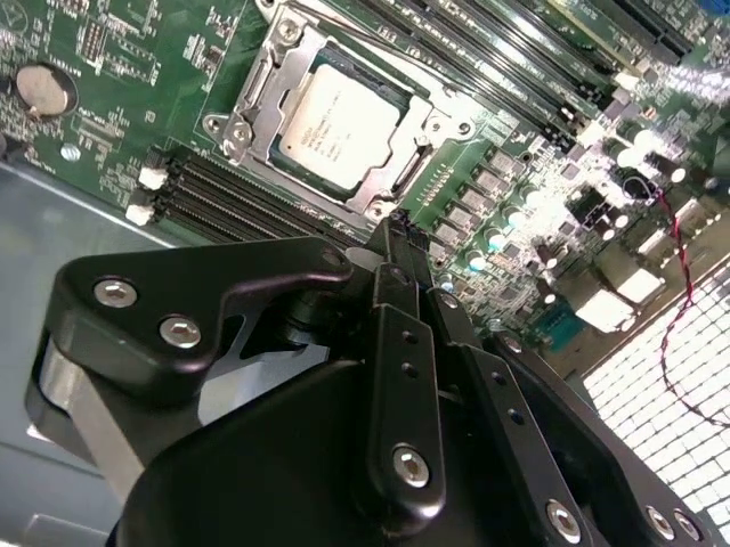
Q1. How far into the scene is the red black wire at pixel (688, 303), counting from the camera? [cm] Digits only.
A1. 19.1

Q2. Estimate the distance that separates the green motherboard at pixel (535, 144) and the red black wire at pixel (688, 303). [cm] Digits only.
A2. 9.5

